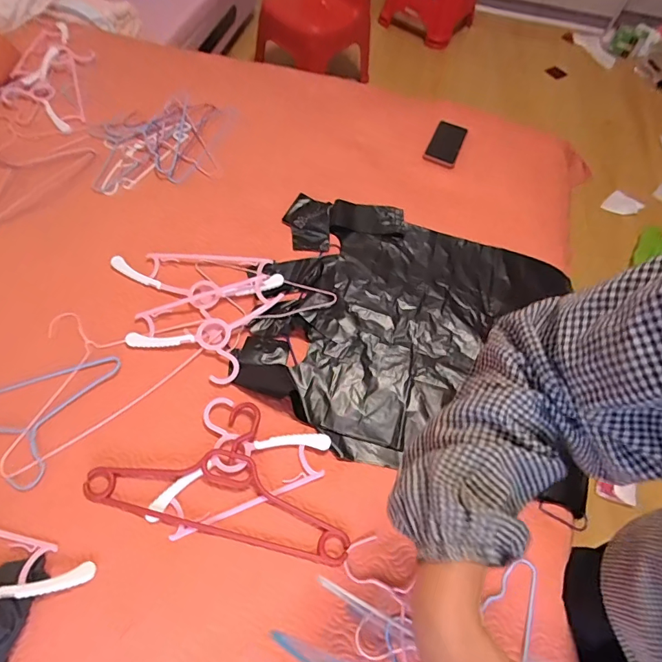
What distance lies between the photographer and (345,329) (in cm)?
78.9

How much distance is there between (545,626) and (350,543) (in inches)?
11.26

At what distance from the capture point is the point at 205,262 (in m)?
0.85

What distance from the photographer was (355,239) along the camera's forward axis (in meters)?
0.92

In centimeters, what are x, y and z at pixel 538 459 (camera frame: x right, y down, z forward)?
(14.1, 8.8, 30.1)

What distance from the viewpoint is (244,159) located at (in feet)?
3.40

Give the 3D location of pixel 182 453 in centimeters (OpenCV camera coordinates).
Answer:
(-23.1, 19.1, 66.5)

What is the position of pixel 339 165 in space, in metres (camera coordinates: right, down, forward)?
(0.018, -0.387, 1.036)

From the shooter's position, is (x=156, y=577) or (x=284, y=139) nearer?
(x=156, y=577)

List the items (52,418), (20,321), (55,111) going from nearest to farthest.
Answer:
(52,418)
(20,321)
(55,111)

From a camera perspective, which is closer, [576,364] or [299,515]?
[576,364]

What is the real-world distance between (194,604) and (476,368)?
0.49m

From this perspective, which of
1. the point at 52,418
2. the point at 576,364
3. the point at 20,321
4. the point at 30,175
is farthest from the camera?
the point at 30,175

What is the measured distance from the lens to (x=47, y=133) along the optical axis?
1037 mm

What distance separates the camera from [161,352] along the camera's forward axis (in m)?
0.73

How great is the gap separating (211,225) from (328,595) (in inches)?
27.98

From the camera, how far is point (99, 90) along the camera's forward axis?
1.15m

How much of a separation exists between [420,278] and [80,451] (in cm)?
67.1

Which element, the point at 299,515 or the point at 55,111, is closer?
the point at 299,515

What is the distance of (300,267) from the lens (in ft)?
2.88

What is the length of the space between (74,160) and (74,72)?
0.34 m

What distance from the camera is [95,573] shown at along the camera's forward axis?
1.854 ft

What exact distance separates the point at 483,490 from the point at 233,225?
2.525 feet
